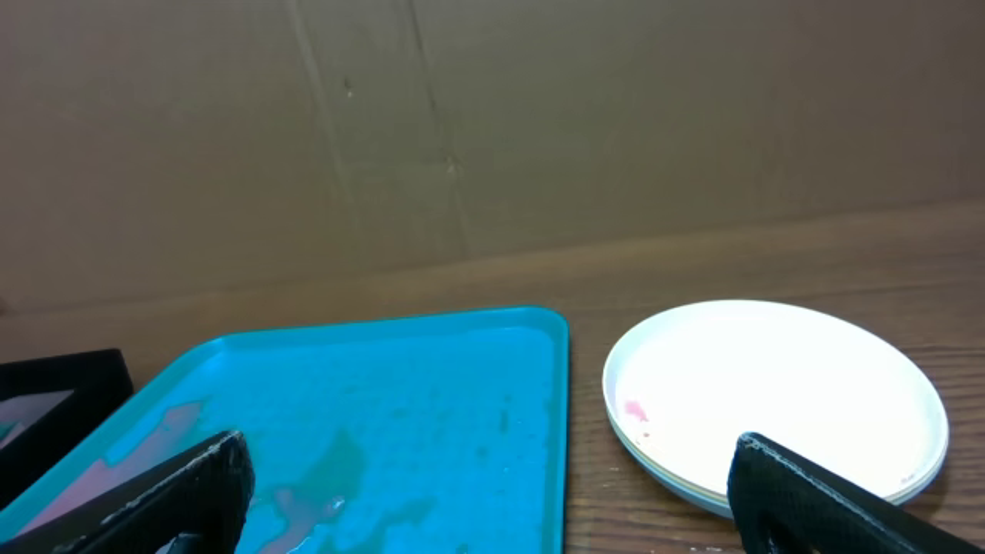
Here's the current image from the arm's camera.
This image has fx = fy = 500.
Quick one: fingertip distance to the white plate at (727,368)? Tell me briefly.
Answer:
I'd put it at 314 mm.
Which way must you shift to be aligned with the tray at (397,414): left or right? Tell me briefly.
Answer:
Left, judging by the image.
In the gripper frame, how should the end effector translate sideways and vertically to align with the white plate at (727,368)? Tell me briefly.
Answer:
Move 170 mm to the right and 137 mm down.
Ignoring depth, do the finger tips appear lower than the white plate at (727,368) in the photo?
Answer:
Yes.
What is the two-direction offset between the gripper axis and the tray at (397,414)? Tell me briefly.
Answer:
Shift 73 mm to the left and 192 mm down.
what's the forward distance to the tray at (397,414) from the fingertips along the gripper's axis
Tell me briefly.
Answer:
Still 239 mm.
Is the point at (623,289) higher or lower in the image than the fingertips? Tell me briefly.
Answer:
The point at (623,289) is higher in the image.
